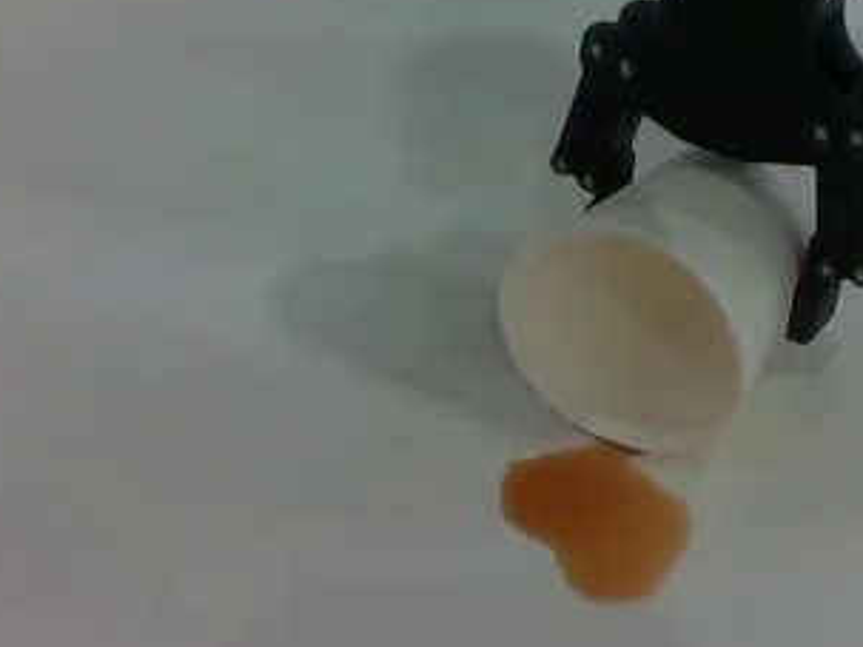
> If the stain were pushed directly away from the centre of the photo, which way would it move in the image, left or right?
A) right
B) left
A
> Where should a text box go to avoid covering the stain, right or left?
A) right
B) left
B
